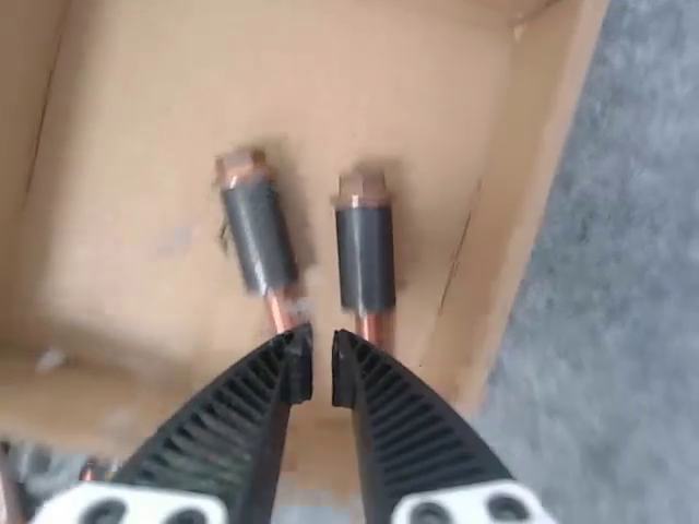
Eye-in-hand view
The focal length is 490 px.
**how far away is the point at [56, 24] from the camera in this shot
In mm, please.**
About 157 mm.

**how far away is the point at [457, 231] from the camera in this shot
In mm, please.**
About 174 mm.

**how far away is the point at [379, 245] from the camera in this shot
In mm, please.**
About 162 mm.

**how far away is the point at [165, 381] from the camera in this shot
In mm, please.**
About 176 mm.

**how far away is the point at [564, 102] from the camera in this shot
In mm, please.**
About 139 mm.

